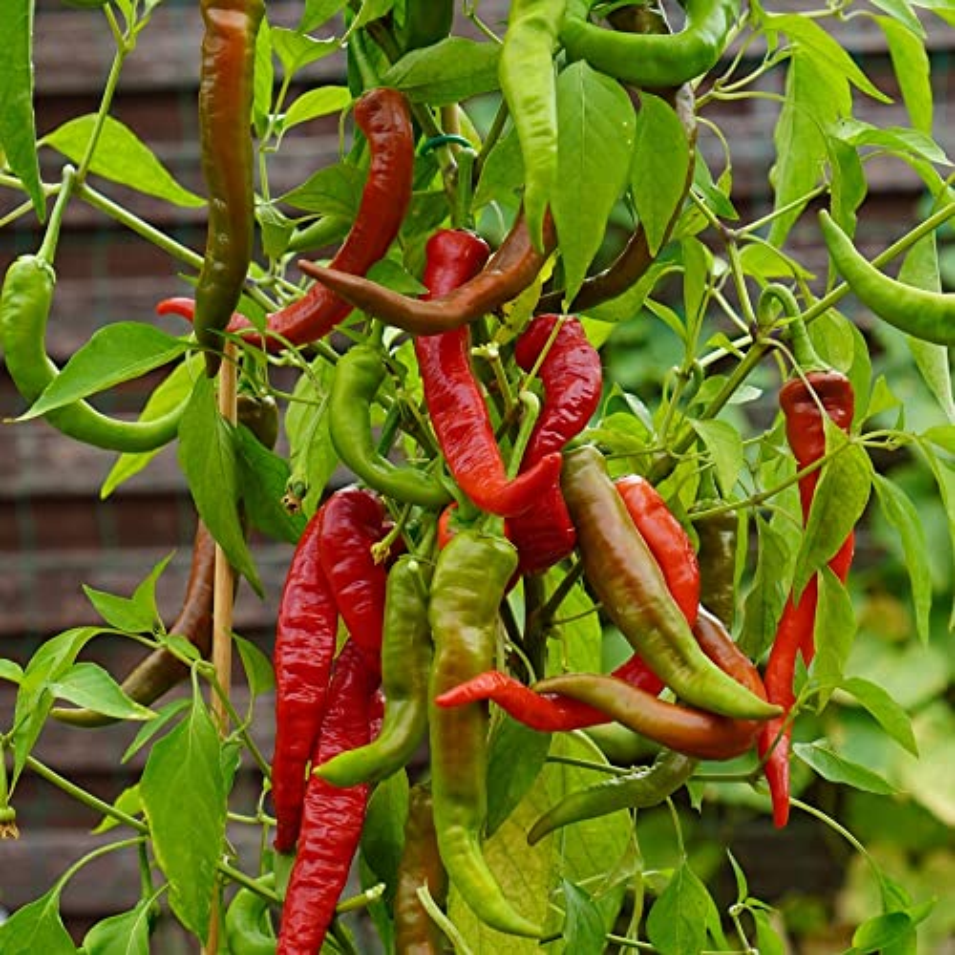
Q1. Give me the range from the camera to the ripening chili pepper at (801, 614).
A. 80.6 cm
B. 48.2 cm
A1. A.

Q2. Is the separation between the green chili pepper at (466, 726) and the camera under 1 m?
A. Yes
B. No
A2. A.

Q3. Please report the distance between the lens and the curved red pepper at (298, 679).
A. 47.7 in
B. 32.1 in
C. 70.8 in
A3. B.

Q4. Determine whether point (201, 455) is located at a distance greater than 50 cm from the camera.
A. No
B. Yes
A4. B.

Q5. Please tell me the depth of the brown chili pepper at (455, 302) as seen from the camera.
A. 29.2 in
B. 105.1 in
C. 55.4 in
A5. A.

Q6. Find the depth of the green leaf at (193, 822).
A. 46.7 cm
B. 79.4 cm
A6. B.

